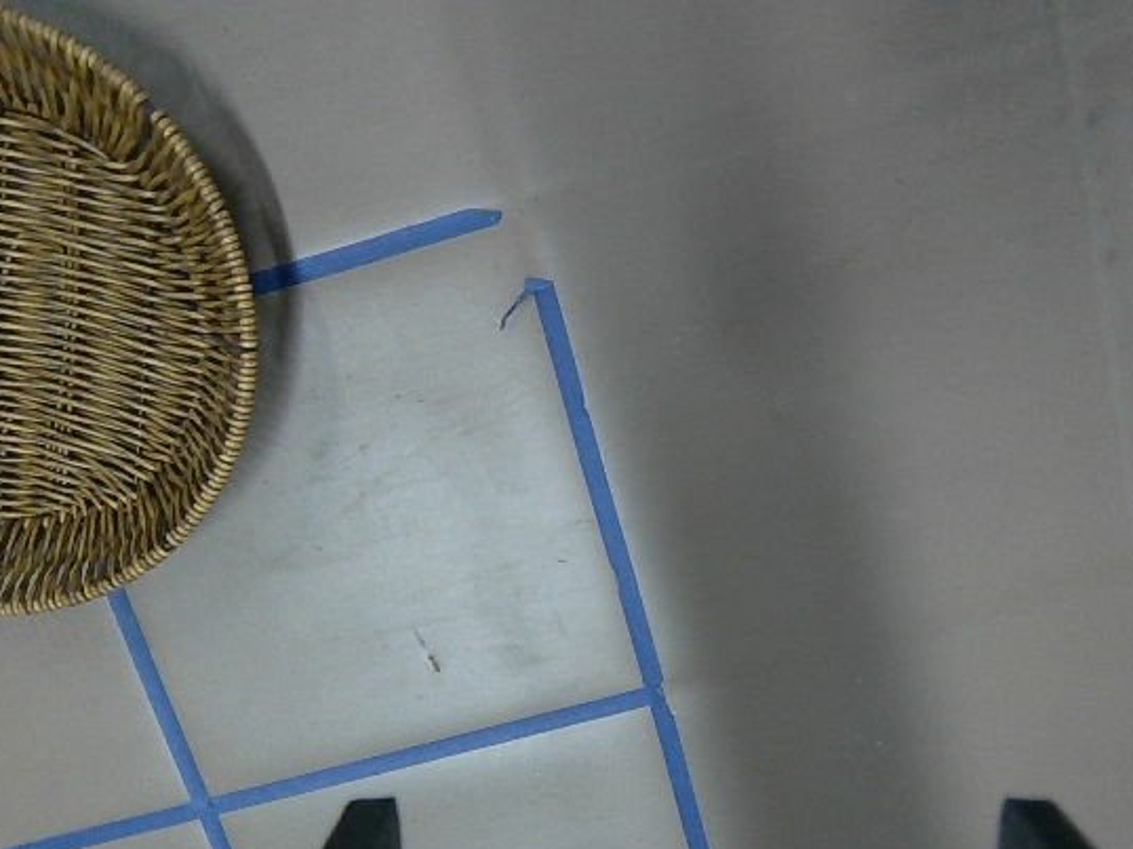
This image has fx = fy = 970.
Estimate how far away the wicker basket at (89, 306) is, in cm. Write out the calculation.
Physical size ≈ 22.8 cm
Edges: (87, 49), (87, 597)
Size in pixels = 597 − 49 = 548 px
Depth = focal length × physical size ÷ size in pixels = 970 × 22.8 ÷ 548 = 40.4 cm
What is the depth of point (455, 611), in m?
0.47
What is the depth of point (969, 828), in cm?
49.4
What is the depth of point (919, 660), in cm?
47.3
